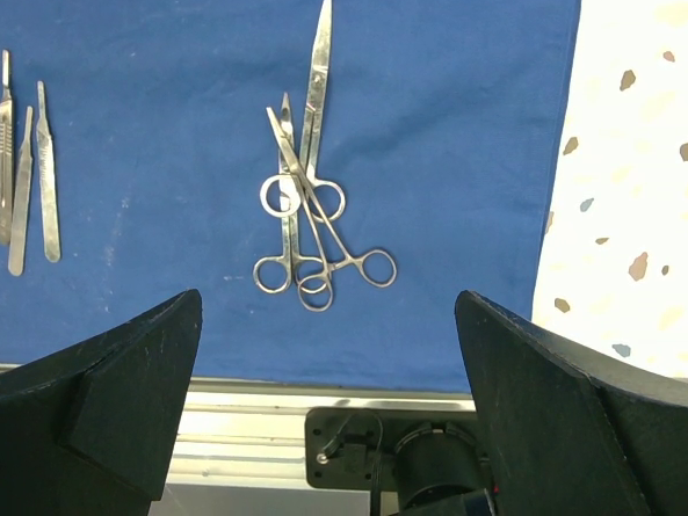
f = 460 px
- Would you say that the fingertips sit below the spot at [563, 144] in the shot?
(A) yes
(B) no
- A
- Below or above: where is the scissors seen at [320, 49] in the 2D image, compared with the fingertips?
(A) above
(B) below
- A
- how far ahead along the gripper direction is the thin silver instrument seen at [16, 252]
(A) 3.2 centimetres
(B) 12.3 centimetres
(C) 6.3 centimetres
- B
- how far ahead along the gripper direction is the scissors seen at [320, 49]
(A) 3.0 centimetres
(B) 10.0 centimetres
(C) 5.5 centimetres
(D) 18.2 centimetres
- D
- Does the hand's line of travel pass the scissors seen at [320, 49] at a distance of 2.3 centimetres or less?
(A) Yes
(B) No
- A
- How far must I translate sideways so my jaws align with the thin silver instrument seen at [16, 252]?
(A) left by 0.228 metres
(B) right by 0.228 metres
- A
